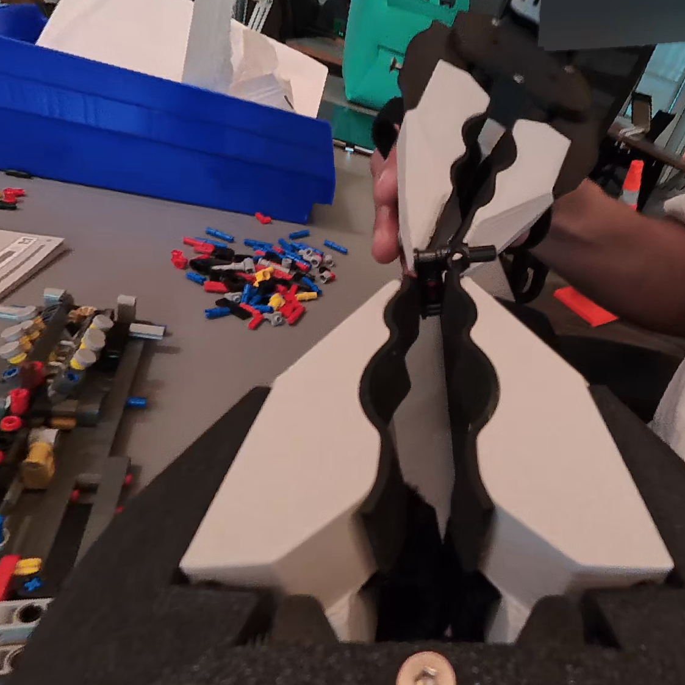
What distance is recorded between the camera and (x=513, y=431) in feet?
0.268

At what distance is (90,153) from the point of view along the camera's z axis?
452mm

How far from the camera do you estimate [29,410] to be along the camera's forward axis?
0.686 ft

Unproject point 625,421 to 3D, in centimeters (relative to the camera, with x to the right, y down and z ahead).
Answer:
(5.1, 1.4, 8.0)

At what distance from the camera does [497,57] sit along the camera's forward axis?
0.664 ft

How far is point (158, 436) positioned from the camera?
0.817 feet

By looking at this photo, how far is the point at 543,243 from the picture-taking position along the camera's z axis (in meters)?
0.332

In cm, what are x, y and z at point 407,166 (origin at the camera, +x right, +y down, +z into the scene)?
(2.3, -5.9, 16.4)

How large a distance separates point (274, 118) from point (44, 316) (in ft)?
0.864

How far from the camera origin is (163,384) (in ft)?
0.916

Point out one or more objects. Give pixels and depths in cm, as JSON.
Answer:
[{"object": "black cross-shaped connector", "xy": [451, 255], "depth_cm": 14.3}, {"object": "half-built chassis", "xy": [0, 442], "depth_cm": 19.4}, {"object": "blue bin", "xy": [127, 132], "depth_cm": 44.0}, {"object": "grey table", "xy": [153, 240], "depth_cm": 41.3}]

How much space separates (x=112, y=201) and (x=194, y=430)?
0.922 feet

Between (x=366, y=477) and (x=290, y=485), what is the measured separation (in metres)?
0.012

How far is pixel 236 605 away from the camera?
0.064 metres
